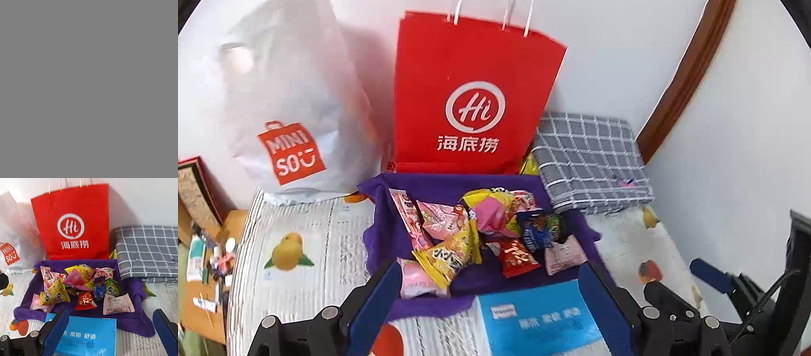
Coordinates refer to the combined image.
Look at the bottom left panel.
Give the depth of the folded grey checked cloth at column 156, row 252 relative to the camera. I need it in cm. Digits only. 35.8
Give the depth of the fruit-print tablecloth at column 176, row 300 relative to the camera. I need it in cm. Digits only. 27.2
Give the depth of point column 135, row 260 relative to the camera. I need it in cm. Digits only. 34.0
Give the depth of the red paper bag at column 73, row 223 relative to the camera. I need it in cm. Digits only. 33.3
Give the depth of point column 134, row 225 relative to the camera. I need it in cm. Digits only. 42.6
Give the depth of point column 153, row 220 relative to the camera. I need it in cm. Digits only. 39.9
